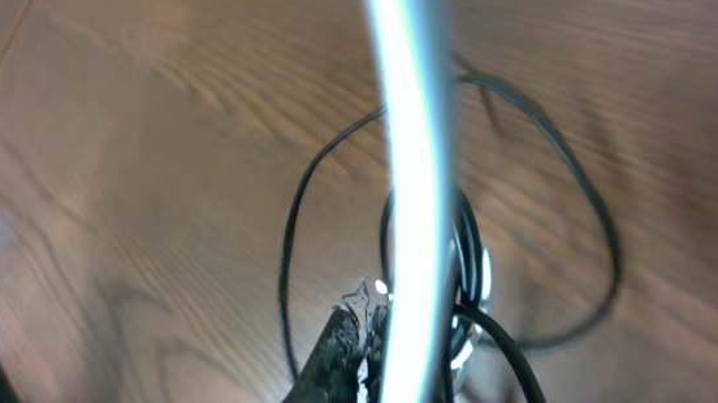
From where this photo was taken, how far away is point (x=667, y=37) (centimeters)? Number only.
24.8
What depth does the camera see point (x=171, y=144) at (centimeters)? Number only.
42.5
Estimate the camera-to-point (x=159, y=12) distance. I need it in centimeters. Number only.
48.5
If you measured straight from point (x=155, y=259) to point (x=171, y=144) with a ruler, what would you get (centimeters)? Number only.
11.6
